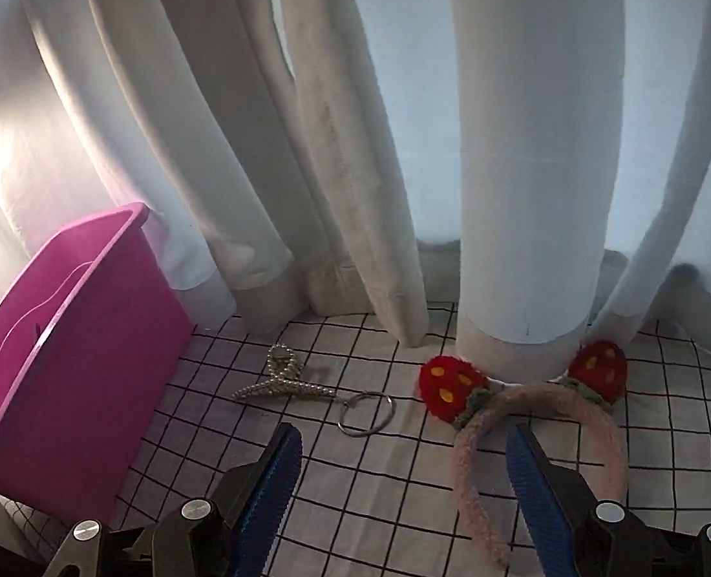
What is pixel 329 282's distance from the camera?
421mm

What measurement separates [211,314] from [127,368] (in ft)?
0.439

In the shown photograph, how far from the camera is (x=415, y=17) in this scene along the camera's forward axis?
0.249 m

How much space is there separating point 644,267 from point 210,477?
44.4 cm

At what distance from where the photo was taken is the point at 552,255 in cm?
23.8

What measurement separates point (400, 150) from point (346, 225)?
0.281 ft

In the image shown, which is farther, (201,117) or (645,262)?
(201,117)

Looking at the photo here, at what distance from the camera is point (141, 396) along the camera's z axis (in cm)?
40.0

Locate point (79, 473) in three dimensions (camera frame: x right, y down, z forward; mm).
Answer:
(-286, 170, 296)

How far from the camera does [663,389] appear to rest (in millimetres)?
288

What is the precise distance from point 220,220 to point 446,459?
11.87 inches

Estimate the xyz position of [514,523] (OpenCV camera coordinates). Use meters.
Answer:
(0.119, 0.179, 0.250)

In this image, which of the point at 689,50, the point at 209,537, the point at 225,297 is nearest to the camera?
the point at 209,537

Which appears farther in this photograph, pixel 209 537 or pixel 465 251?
pixel 465 251

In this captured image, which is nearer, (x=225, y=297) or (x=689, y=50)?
(x=689, y=50)

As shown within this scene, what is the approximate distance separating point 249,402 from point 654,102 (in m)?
0.464

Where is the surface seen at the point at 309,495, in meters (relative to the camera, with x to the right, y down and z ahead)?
(-0.044, 0.177, 0.311)

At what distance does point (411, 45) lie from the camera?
266mm

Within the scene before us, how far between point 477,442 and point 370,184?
21.5 centimetres

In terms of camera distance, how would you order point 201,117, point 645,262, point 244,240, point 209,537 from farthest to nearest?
point 244,240, point 201,117, point 645,262, point 209,537

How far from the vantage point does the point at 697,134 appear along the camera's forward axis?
18.3cm

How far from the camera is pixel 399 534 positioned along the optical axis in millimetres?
265

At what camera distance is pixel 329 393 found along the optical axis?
385 mm
